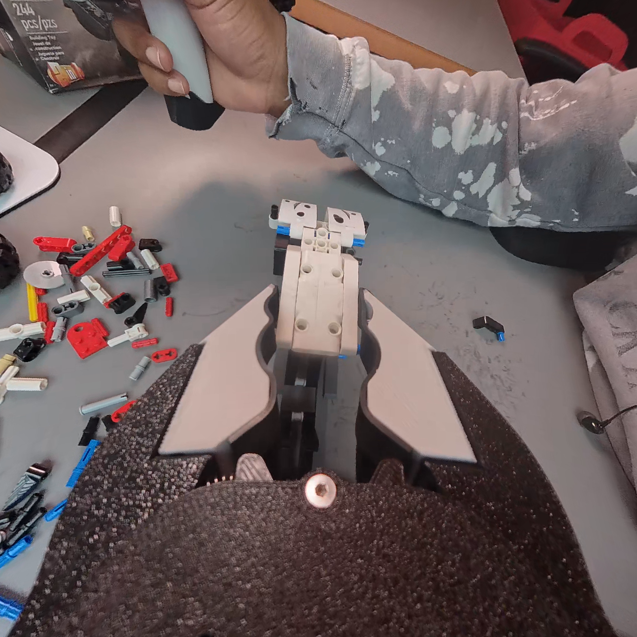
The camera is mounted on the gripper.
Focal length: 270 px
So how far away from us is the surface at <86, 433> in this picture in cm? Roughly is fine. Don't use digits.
Sixteen centimetres
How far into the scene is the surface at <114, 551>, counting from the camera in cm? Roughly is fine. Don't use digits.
Five centimetres
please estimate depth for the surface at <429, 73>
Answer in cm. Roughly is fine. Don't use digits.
Twenty-four centimetres
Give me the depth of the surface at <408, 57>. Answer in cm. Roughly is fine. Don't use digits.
Forty-eight centimetres
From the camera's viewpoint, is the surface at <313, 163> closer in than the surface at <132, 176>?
No
